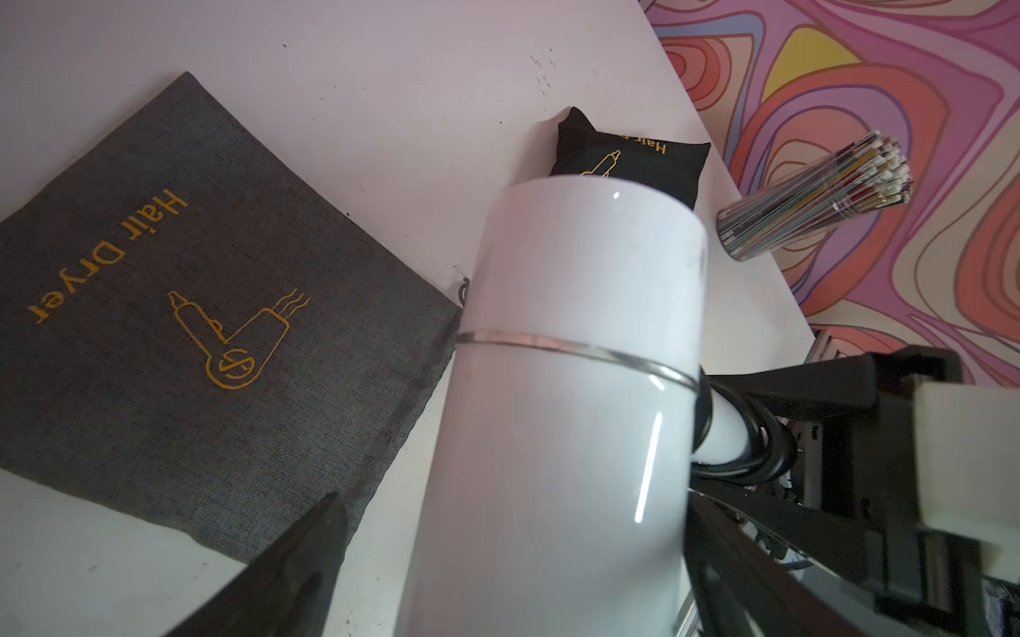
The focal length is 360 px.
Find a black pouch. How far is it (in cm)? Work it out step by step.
Pixel: (660, 164)
Edges: (558, 139), (698, 177)
Span in pixels = sqrt((698 - 558)^2 + (177 - 139)^2) = 145 px
Actual span: about 16.5 cm
Distance = focal length * actual span / span in pixels = 360 * 16.5 / 145 = 41.0 cm
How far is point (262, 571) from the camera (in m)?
0.07
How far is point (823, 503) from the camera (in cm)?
16.0
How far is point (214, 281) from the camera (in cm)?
22.3
